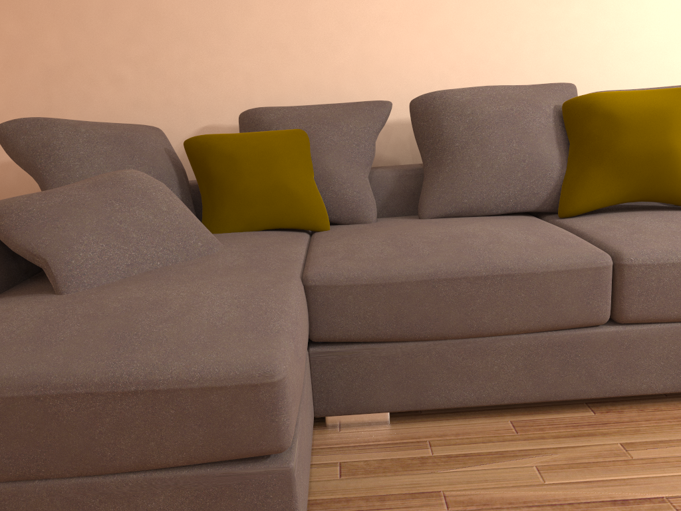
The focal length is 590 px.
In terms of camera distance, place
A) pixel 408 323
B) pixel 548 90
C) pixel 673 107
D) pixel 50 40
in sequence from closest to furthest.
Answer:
1. pixel 408 323
2. pixel 673 107
3. pixel 548 90
4. pixel 50 40

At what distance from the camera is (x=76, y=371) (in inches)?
49.9

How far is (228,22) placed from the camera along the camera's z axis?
3042mm

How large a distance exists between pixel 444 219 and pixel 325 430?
3.37 feet

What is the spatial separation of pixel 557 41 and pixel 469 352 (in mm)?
1968

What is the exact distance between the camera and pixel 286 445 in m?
1.30

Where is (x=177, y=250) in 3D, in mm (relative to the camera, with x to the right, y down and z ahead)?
(-552, -17, 1995)

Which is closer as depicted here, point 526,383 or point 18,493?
point 18,493

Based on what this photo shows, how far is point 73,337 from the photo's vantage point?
1395mm

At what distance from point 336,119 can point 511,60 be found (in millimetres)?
1062

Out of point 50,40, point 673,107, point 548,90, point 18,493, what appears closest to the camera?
point 18,493

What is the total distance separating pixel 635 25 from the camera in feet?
10.0

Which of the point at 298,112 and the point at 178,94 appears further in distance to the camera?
the point at 178,94

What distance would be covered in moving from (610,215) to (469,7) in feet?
4.49

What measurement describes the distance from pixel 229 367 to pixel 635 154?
1.83 m

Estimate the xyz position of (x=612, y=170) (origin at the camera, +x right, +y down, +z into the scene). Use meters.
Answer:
(1.07, -0.34, 2.33)

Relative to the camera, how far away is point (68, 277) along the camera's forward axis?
5.66ft

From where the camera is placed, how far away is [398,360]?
1933 millimetres

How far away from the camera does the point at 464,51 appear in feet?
10.1

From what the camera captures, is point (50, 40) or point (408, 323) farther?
point (50, 40)

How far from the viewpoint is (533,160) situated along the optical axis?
249cm

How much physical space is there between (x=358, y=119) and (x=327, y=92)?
1.53 feet

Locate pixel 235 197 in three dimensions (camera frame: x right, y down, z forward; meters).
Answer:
(-0.45, -0.25, 2.49)
